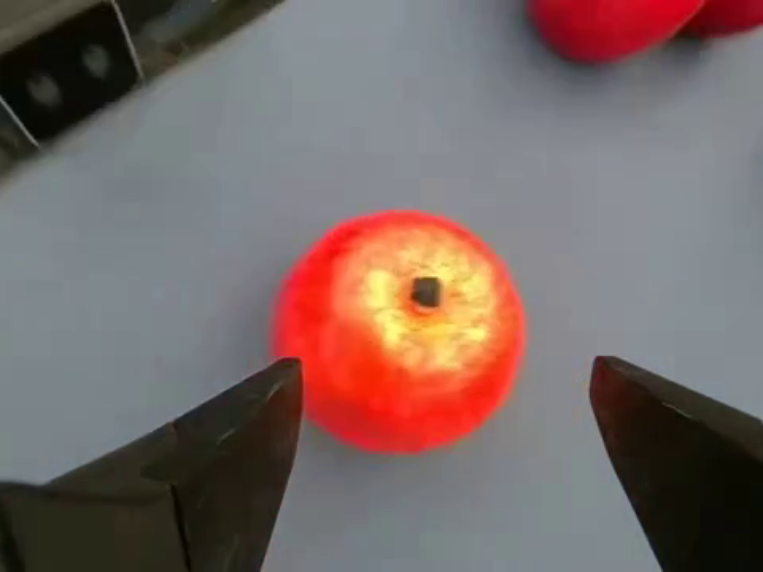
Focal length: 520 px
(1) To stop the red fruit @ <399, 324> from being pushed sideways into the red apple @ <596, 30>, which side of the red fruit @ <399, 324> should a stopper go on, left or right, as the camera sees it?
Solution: Right.
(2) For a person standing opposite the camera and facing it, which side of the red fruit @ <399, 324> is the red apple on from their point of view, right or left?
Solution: Left.
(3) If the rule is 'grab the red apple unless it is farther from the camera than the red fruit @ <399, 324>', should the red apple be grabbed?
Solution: No.
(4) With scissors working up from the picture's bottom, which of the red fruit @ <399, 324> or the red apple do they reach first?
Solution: The red fruit.
